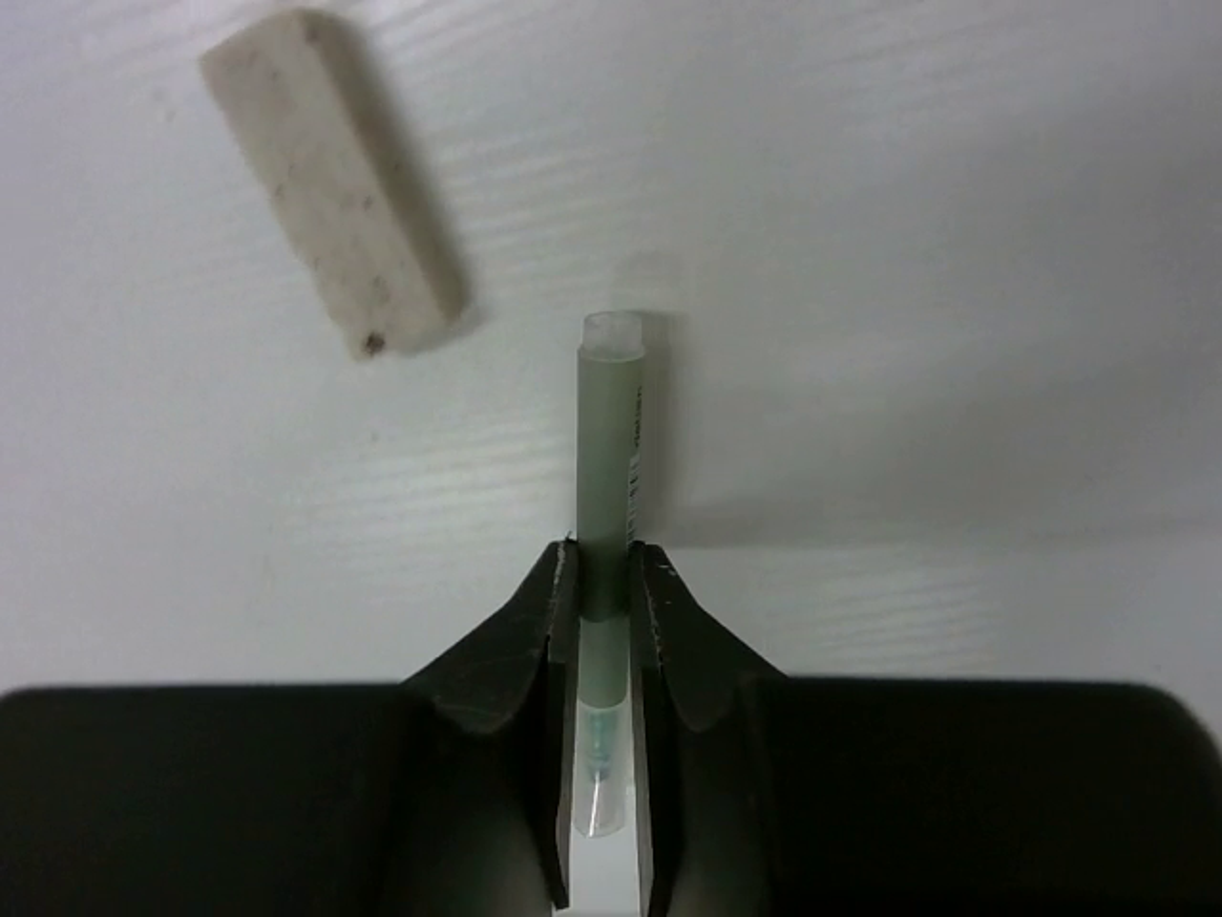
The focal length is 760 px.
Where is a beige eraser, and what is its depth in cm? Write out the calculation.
Position in the image: (291, 85)
Opposite edges: (278, 216), (406, 148)
Size in the image = √((406 - 278)² + (216 - 148)²) = 145 px
Actual size ≈ 2.5 cm
Depth = focal length × actual size / size in the image = 760 × 2.5 / 145 = 13.1 cm
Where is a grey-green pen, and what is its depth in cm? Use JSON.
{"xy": [613, 335], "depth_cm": 13.2}
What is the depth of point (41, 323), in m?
0.153
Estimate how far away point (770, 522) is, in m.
0.148
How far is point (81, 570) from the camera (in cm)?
18.1
